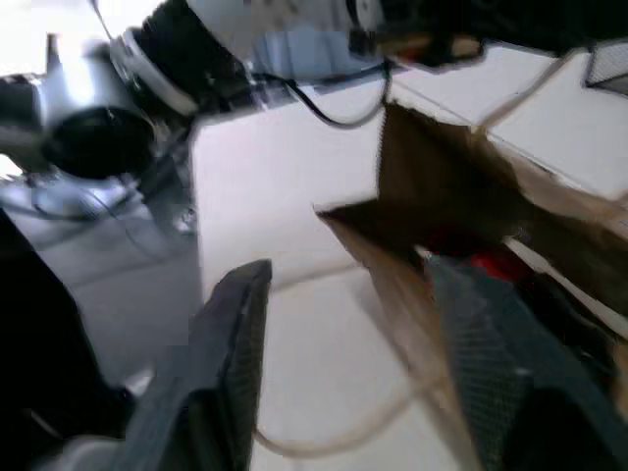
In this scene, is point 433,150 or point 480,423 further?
point 433,150

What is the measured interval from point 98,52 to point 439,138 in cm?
22.9

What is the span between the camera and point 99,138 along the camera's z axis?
0.256 metres

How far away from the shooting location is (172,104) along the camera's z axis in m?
0.266

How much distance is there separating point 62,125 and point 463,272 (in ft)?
0.855

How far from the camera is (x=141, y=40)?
0.808 feet

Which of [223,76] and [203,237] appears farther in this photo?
[203,237]

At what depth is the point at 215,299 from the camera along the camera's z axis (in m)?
0.076

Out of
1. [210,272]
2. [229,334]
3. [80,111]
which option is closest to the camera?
[229,334]

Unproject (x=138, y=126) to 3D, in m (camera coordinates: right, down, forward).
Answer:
(-0.115, -0.073, 0.261)

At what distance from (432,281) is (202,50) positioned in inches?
8.80

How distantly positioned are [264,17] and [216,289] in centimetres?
21.8

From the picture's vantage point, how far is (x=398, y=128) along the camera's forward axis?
0.777 feet

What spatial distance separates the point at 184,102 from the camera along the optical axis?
26.8 cm

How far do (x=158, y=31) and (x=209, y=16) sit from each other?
0.115ft

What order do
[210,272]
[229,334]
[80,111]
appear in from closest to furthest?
[229,334] < [80,111] < [210,272]

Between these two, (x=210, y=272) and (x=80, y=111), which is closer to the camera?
(x=80, y=111)

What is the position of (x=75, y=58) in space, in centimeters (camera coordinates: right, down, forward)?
(-15.5, -11.6, 25.3)

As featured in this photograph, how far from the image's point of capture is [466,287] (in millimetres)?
78

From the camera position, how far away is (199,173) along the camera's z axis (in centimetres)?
51.0

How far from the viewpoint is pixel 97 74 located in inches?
9.84

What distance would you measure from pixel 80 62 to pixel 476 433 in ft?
0.972

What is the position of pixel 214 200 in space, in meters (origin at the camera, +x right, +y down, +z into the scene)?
(-0.111, -0.039, 0.452)
